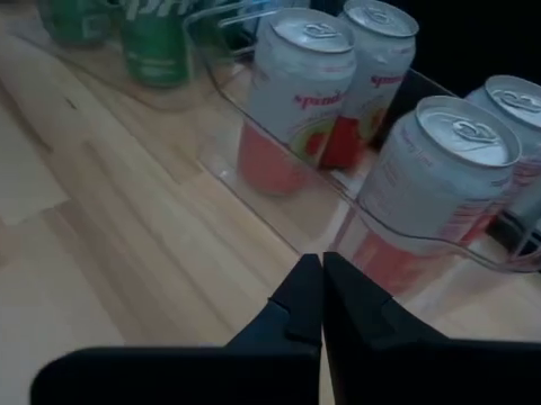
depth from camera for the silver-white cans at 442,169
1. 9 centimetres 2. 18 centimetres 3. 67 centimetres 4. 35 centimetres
2. 18 centimetres
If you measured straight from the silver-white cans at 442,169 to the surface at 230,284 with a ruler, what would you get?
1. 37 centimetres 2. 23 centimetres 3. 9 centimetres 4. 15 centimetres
4. 15 centimetres
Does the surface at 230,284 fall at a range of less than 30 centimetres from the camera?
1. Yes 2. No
1. Yes
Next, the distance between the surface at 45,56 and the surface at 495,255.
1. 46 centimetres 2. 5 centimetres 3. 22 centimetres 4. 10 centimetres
1. 46 centimetres
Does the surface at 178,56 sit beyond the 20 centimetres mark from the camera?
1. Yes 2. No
1. Yes
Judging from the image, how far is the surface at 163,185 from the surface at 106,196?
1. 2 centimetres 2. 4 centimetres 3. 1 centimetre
2. 4 centimetres
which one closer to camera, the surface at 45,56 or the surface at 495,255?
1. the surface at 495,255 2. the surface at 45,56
1. the surface at 495,255
